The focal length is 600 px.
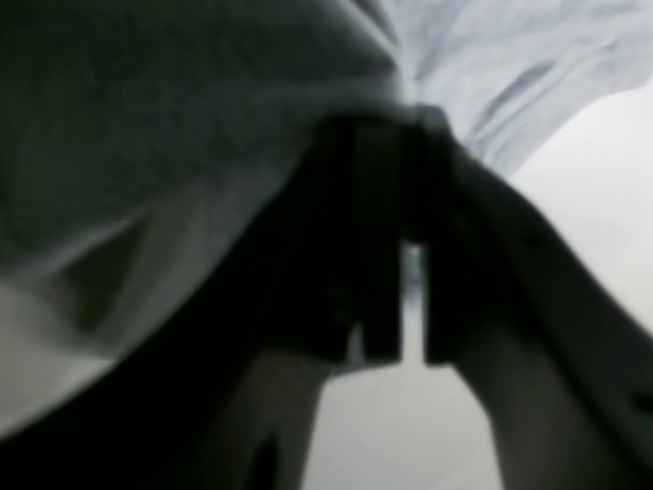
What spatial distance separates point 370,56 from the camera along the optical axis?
11.5cm

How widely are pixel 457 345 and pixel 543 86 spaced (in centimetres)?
21.0

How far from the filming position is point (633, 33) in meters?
0.28

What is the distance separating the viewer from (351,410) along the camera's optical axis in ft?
1.08

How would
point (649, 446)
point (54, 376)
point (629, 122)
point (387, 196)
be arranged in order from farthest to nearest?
point (629, 122), point (54, 376), point (387, 196), point (649, 446)

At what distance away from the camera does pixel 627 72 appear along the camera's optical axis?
0.977ft

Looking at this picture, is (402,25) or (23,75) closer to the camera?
(23,75)

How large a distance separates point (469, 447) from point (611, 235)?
0.18 metres

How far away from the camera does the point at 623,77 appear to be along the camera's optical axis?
298 mm

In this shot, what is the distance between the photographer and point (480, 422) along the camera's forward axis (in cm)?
41.5

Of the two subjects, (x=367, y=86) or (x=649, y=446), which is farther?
(x=367, y=86)

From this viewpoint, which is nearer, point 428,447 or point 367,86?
point 367,86

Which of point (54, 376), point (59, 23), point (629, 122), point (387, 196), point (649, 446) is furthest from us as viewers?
point (629, 122)

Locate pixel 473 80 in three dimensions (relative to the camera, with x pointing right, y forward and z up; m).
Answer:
(0.063, 0.246, 0.070)

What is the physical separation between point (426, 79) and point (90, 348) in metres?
0.15

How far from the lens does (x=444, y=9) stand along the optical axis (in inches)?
8.63

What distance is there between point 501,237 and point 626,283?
0.39 metres

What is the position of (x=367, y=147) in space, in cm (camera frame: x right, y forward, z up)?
(0.7, 9.8, 1.6)

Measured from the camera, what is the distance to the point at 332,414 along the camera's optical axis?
0.32 m

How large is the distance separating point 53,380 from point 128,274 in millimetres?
43

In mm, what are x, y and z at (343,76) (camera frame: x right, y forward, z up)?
(4, 117, 33)

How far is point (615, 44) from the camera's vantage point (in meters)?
0.28
